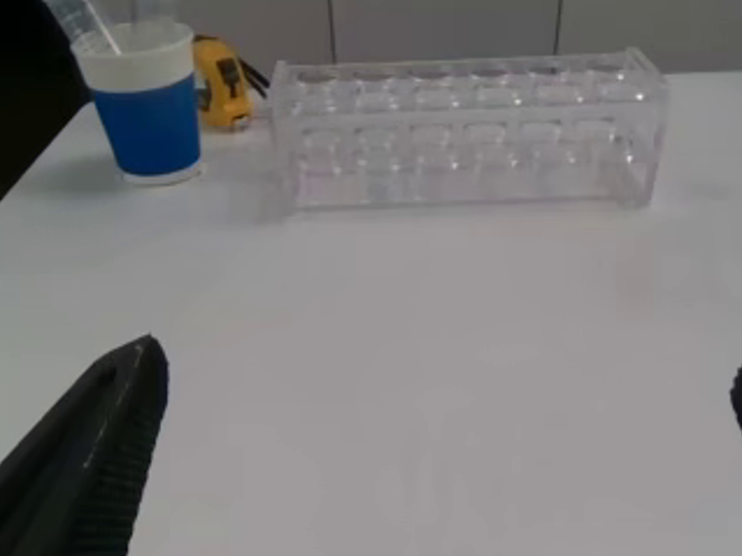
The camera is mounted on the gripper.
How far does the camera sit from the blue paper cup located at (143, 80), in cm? 47.5 cm
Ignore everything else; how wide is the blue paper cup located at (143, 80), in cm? 6.3 cm
